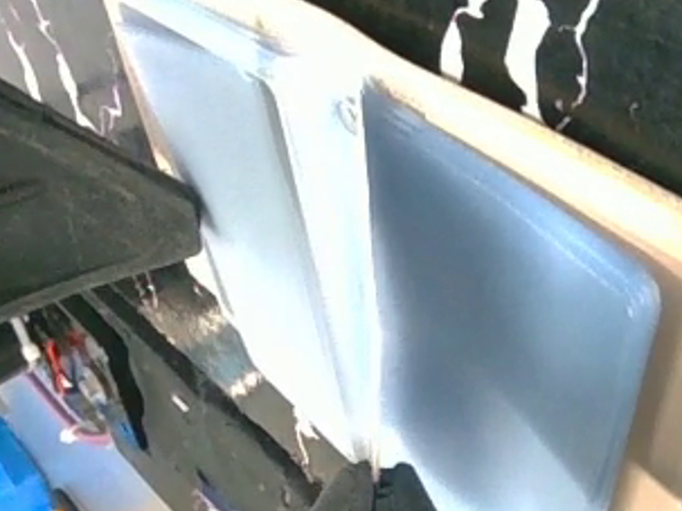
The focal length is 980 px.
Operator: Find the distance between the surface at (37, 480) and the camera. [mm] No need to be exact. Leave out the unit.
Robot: 819
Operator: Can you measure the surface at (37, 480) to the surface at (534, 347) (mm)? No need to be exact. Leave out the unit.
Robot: 753
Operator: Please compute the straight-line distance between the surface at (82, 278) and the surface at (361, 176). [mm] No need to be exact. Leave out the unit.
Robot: 74
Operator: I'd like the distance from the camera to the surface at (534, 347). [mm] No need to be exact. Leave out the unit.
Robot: 144
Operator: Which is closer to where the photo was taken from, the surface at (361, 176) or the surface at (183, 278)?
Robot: surface at (361, 176)
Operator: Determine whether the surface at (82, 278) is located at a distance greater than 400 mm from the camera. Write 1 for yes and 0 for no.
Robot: 0
